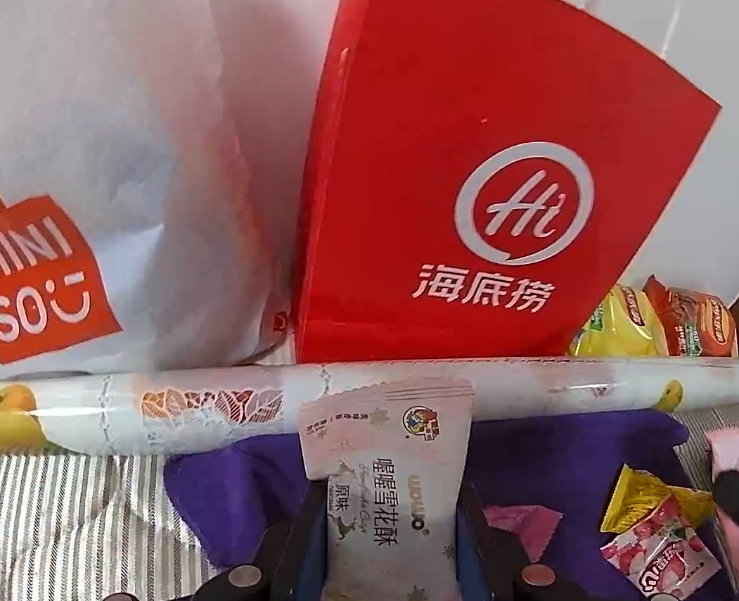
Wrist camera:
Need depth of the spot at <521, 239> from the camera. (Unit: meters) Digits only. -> 0.246
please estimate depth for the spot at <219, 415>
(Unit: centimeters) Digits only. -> 21.0
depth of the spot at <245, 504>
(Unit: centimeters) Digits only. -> 18.7
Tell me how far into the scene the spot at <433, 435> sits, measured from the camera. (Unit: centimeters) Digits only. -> 11.3
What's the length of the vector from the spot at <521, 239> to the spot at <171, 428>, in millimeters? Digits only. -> 224
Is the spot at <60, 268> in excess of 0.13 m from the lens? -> yes
